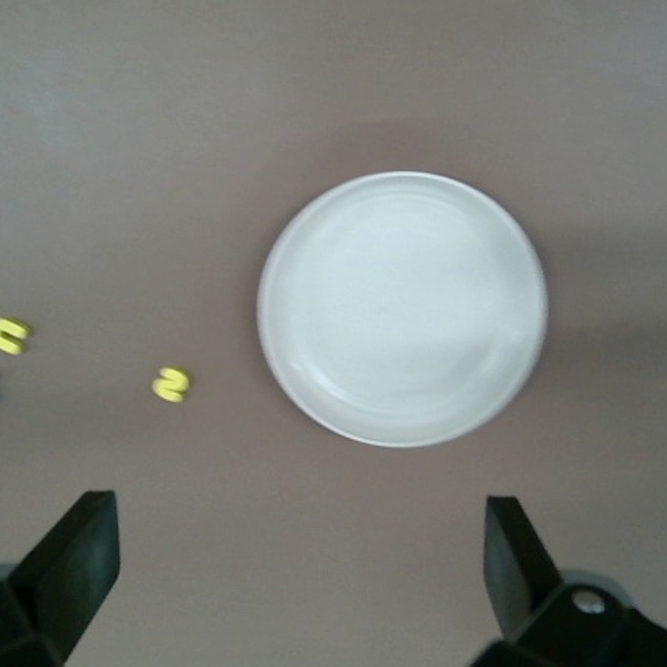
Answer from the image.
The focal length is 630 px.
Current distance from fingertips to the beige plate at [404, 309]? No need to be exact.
0.30 m from the fingertips.
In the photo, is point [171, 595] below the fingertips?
Yes.
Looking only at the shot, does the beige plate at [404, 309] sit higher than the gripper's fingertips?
Yes.
